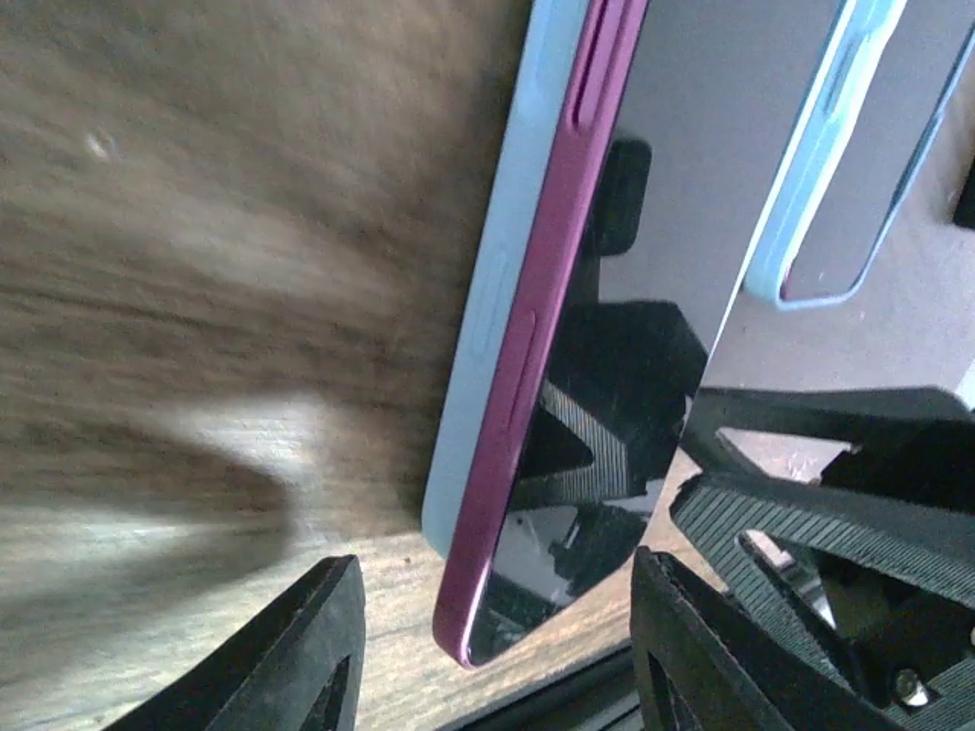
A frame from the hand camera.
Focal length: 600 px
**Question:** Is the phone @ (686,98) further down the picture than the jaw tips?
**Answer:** No.

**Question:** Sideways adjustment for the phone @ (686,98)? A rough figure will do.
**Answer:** Probably 3 centimeters to the right.

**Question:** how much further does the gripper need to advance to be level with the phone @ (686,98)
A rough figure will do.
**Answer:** Roughly 2 centimeters ahead of the tips.

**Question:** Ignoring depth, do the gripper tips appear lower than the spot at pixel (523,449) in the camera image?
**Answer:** Yes.

